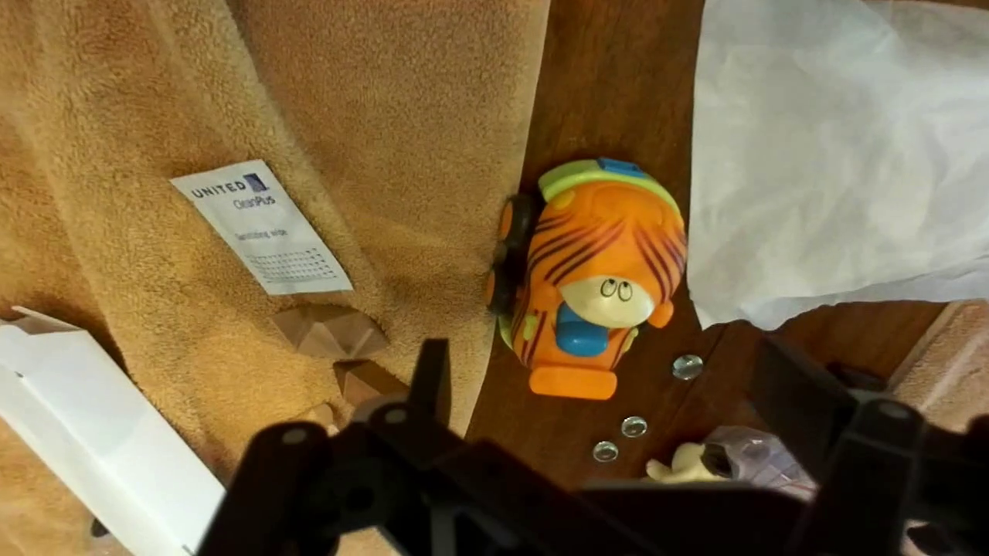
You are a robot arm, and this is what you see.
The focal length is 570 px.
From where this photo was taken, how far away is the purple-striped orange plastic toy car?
The depth is 10.0 in.
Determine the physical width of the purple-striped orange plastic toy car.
The purple-striped orange plastic toy car: about 3.9 in.
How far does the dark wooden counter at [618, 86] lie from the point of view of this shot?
Around 10.7 in.
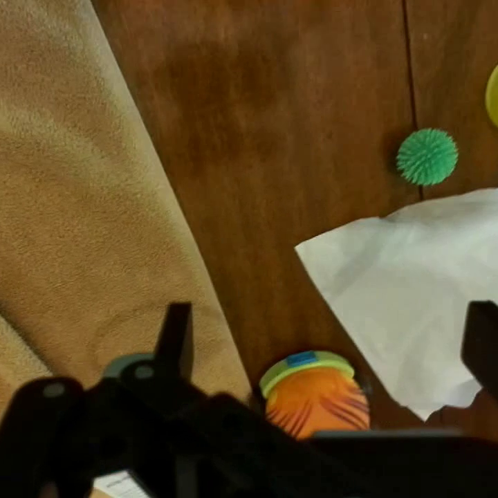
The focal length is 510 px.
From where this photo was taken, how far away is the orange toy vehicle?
The depth is 14.3 in.
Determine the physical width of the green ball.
The green ball: about 1.6 in.
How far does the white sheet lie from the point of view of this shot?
Around 14.8 in.
